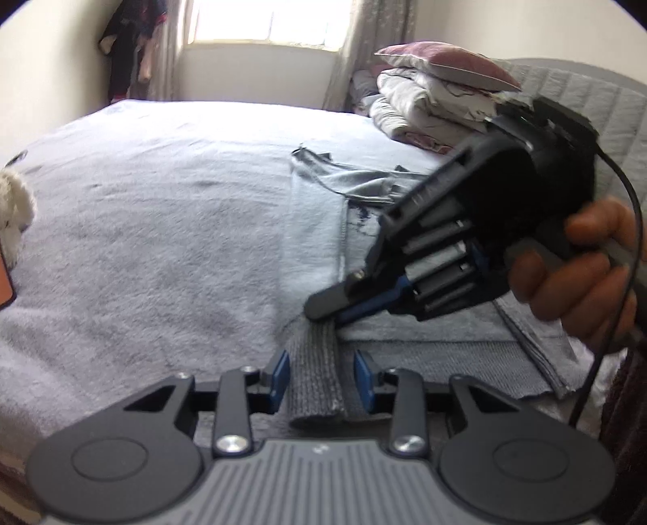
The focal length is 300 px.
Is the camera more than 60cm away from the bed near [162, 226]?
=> No
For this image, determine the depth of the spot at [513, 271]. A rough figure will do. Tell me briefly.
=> The depth is 13cm.
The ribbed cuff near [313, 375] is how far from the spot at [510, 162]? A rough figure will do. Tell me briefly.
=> Around 14cm, point to point.
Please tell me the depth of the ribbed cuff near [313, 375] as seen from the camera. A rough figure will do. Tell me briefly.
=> That's 15cm.
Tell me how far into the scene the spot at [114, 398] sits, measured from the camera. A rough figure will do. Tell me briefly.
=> That's 14cm.
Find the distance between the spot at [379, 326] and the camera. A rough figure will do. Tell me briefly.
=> Estimated at 22cm.
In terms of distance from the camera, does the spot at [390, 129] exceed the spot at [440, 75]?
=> Yes
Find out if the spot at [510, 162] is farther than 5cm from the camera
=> Yes
